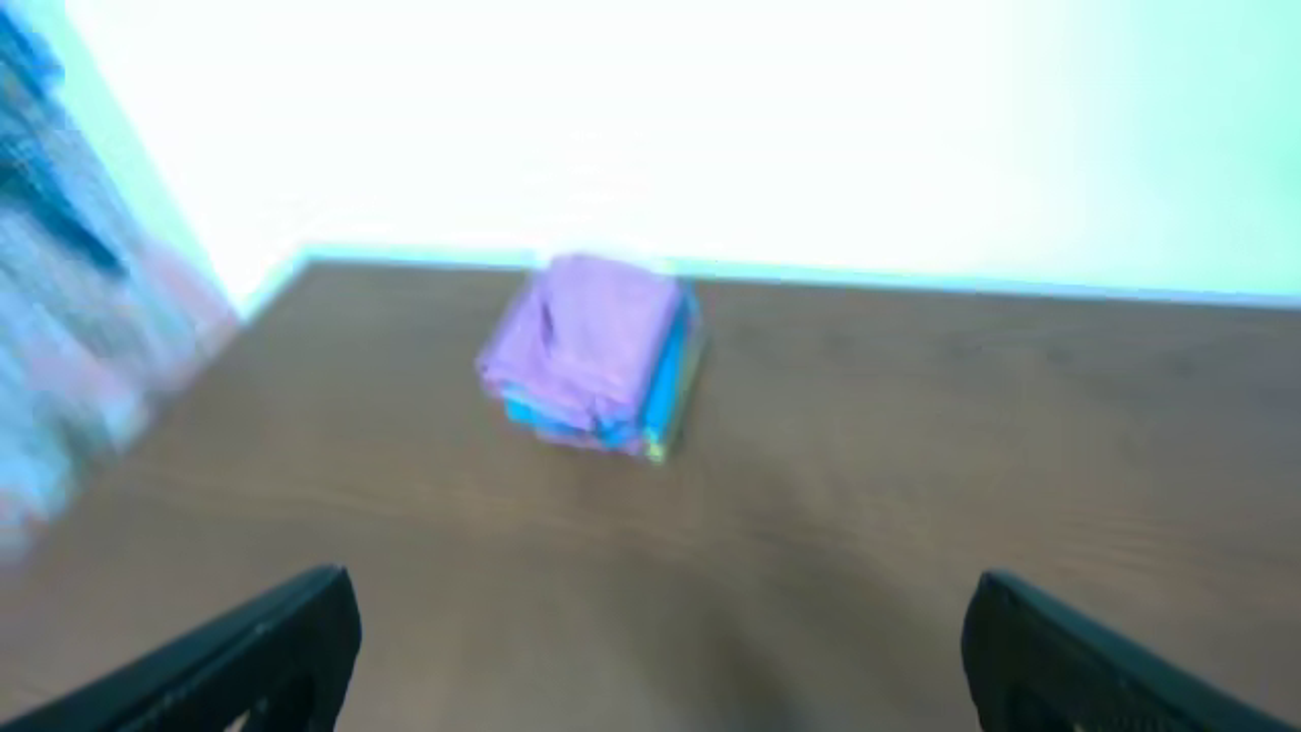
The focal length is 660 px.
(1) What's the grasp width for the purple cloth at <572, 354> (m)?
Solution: 0.116
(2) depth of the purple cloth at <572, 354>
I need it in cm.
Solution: 46.6
